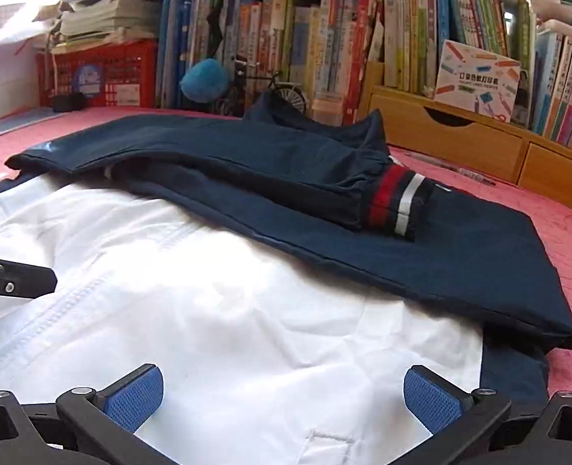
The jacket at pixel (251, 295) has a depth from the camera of 197 millimeters.
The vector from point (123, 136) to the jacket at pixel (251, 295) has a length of 274 millimeters.
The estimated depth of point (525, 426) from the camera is 67 millimeters.
